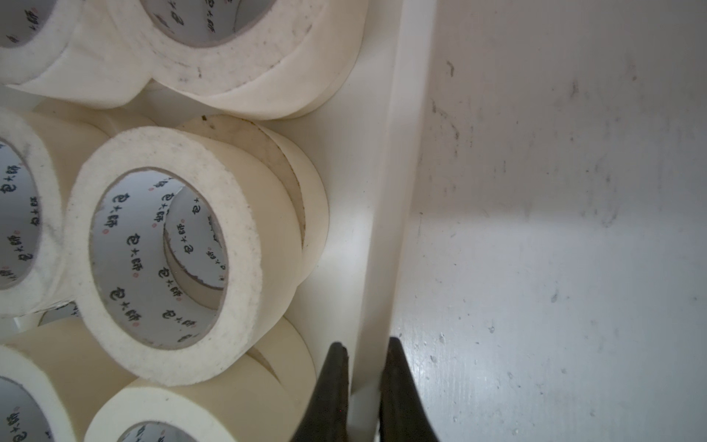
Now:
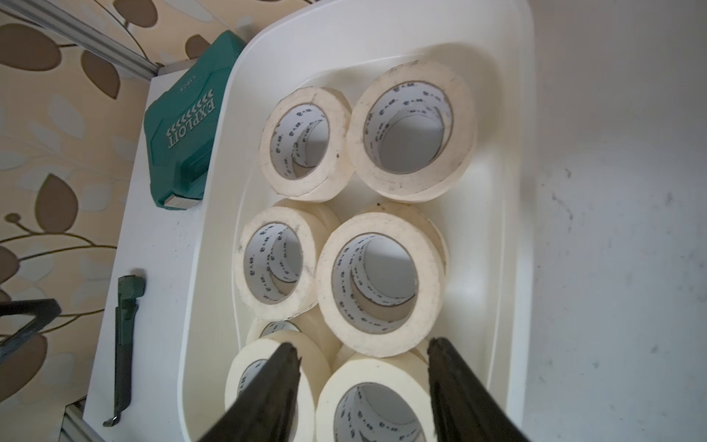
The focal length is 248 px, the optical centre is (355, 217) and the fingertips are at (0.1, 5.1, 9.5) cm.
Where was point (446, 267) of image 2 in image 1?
[306, 232]
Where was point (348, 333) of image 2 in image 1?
[121, 345]
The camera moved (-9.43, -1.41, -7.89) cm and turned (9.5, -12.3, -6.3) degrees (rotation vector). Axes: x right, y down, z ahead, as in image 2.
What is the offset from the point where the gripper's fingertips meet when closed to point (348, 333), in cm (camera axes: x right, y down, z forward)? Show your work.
Same point in image 1: (121, 345)
Lens distortion: small
With the camera's turn undone = (121, 345) rotated by (-9.5, 12.3, 6.3) degrees = (178, 352)
Disparity in x = 178 - 348 = -170 px
Pixels from centre = 178 - 355 = -177 px
Depth = (focal length * move right - pixels from centre * move ahead) / disparity = (248 * (-9.43) - (-177) * (-7.89)) / (-170) = (-2338.64 - 1396.53) / (-170) = -3735.17 / (-170) = 22.0 cm
Right of the camera: about -0.6 cm
Down from the camera: about 9.7 cm
From the fingertips = (right, down, depth) - fingertips = (-0.6, 9.7, 22.0) - (0.1, 5.1, 9.5) = (-0.7, 4.6, 12.5) cm
Is that point where the fingertips would close? no
